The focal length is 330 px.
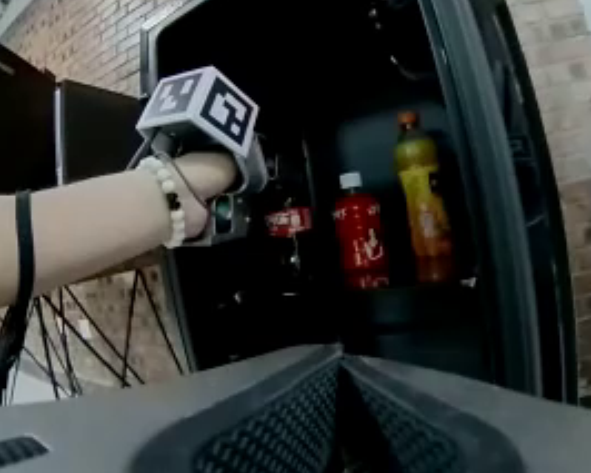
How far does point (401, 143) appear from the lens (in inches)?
17.84

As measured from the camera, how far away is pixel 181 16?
1.147ft

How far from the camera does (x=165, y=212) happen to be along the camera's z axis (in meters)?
0.271

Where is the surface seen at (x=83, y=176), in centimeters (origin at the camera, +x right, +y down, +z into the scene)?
(-58.2, -14.5, 85.1)

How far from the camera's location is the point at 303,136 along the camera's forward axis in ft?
2.028

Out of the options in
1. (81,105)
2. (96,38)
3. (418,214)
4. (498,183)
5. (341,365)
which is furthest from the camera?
(96,38)

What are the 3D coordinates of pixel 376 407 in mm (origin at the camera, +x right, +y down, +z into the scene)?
(22, 50, 92)

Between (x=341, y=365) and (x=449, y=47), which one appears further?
(x=449, y=47)

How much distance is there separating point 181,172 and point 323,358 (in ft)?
0.732

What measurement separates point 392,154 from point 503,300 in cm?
42.4

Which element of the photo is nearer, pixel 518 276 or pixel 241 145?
pixel 518 276

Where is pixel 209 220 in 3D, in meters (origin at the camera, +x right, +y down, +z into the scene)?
(-0.079, -0.013, 0.310)

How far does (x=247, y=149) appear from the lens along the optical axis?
0.986ft

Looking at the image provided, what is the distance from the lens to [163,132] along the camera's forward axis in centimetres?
28.6

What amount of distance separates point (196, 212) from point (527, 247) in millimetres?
250

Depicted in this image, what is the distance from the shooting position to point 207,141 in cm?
29.2

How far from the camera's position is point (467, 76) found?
0.482ft

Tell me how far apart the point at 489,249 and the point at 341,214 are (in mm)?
315

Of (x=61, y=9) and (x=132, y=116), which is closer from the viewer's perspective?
(x=132, y=116)

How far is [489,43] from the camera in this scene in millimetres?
149

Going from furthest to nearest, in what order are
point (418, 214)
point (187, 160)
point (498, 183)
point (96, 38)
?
point (96, 38)
point (418, 214)
point (187, 160)
point (498, 183)

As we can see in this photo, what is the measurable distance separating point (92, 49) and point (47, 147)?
0.987 meters

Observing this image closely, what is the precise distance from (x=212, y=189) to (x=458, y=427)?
274 millimetres
